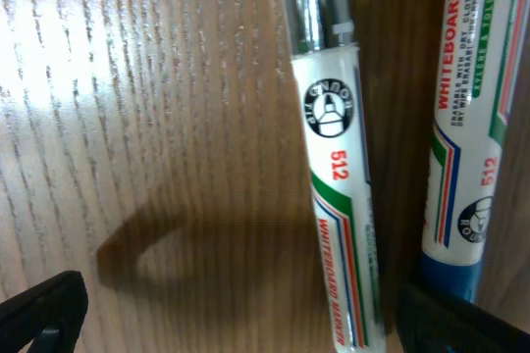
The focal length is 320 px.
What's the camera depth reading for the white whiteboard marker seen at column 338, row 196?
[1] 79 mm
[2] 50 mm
1
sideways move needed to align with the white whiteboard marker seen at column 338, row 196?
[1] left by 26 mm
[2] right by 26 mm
2
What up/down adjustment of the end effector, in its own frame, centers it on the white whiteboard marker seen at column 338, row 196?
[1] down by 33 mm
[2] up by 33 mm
2
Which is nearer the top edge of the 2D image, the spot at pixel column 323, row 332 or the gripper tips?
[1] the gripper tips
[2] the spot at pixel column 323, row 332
1
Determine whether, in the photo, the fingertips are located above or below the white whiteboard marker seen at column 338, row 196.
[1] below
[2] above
1
